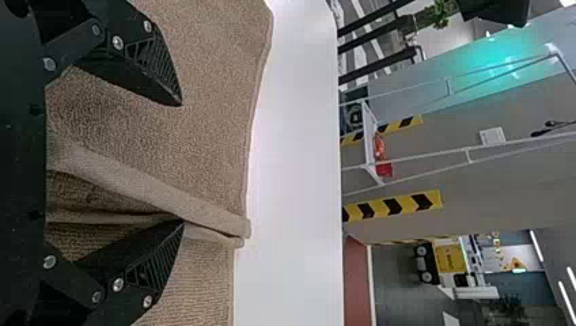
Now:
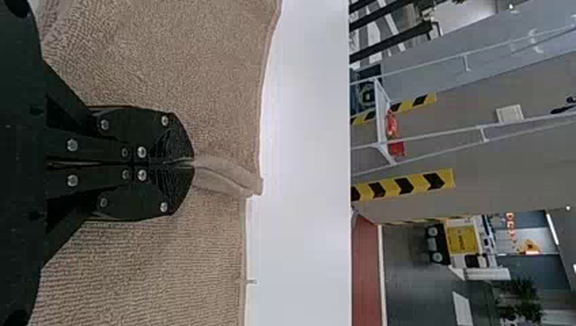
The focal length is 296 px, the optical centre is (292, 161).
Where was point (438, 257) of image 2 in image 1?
[427, 277]
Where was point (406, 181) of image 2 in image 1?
[395, 202]
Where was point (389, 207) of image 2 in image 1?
[378, 227]
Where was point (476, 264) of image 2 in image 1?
[465, 283]
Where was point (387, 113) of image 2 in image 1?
[375, 134]
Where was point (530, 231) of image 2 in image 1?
[515, 248]
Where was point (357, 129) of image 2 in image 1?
[346, 150]
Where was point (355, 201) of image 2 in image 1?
[345, 223]
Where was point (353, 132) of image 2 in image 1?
[343, 153]
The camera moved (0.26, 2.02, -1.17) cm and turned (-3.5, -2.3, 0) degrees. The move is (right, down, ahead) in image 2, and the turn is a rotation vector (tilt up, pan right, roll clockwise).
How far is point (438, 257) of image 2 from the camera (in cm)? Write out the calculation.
Same point in image 1: (427, 277)
Lens distortion: small
Corrected for the turn = (427, 277) rotated by (3.5, 2.3, 0) degrees = (438, 259)
Parallax in y = 259 − 257 = 2 px, too small to triangulate
Depth ≈ 441.0 cm
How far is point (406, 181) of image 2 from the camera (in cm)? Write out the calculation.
Same point in image 1: (395, 202)
Lens distortion: small
Corrected for the turn = (395, 202) rotated by (3.5, 2.3, 0) degrees = (408, 184)
Parallax in y = 184 − 181 = 3 px, too small to triangulate
Depth ≈ 197.9 cm
